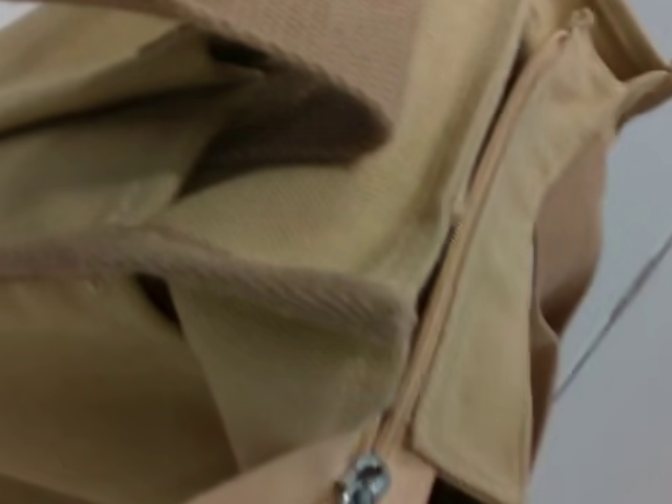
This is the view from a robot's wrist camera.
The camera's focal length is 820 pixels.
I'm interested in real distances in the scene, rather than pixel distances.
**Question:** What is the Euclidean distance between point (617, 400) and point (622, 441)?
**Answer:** I'd say 23 mm.

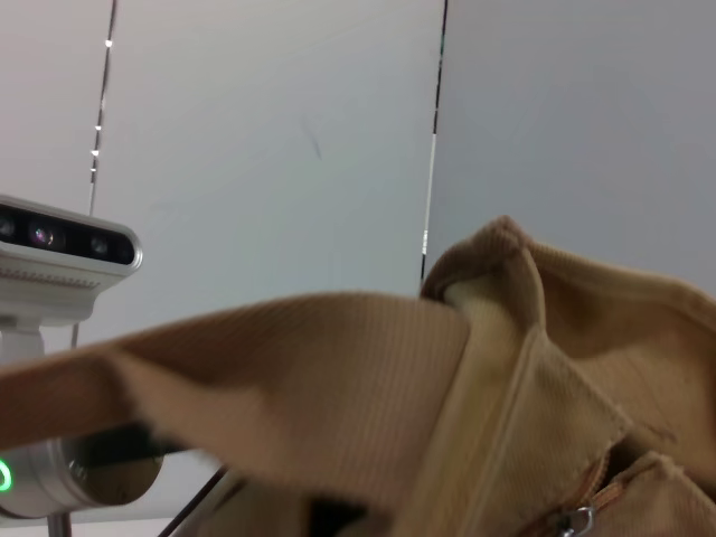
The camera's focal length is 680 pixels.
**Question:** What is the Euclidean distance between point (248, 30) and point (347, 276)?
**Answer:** I'd say 284 mm.

